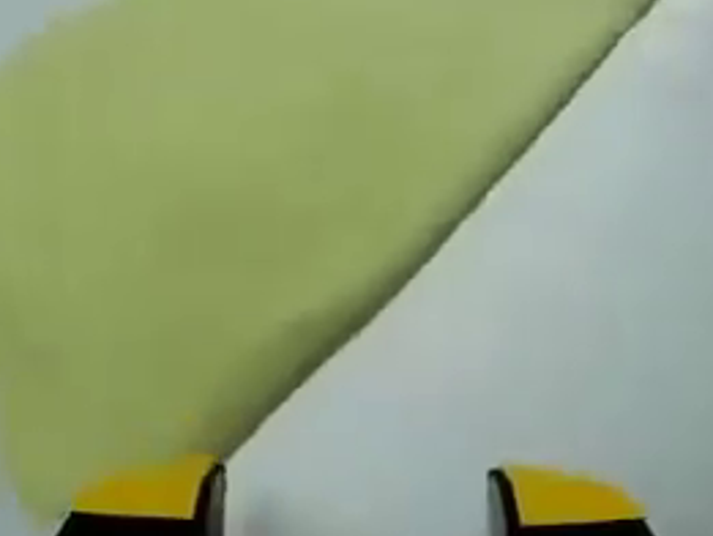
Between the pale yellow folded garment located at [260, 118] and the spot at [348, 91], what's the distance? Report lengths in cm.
~3.6 centimeters

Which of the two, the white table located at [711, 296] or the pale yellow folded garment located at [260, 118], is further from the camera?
the pale yellow folded garment

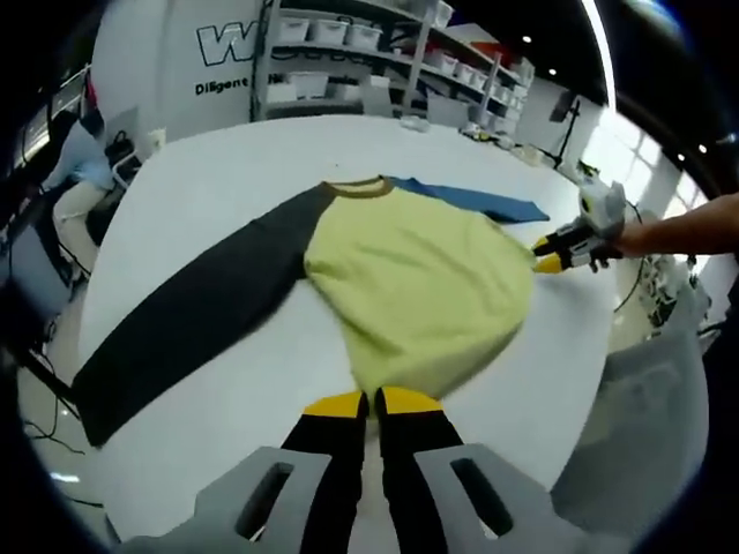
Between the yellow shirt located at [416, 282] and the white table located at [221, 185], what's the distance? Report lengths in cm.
~37.1 centimeters

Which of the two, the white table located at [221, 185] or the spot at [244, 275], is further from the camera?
the white table located at [221, 185]

